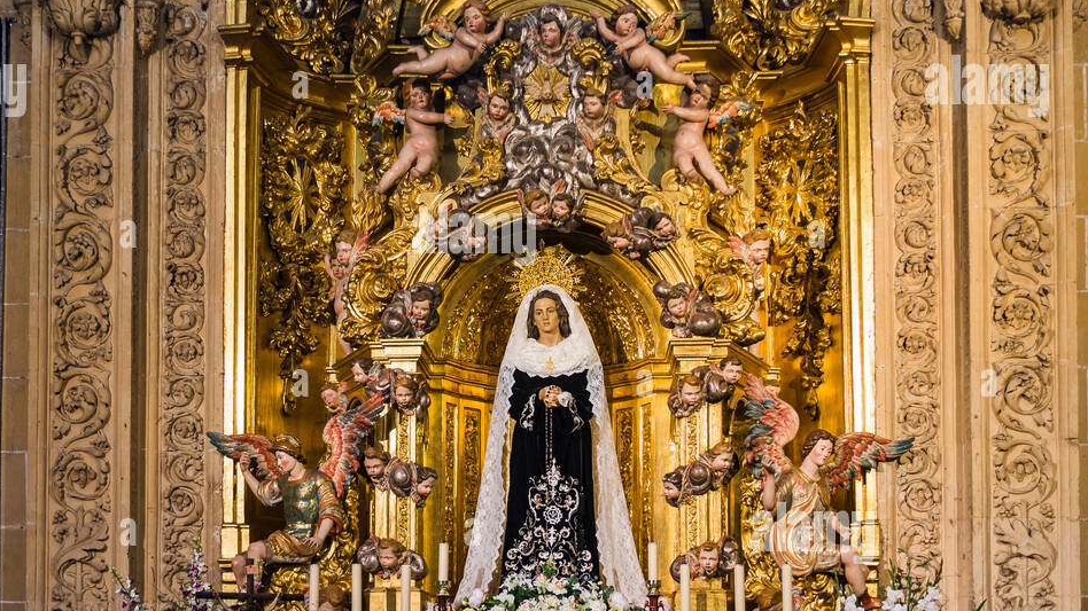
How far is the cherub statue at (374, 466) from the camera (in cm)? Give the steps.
Endpoints: (377, 446), (375, 487)
Real size ~ 30.2 cm
Size in pixels = sqrt((377 - 375)**2 + (487 - 446)**2) = 41 px
Focal length ~ 2070 px
Depth = focal length * real size / size in pixels = 2070 * 30.2 / 41 = 1524.7 cm
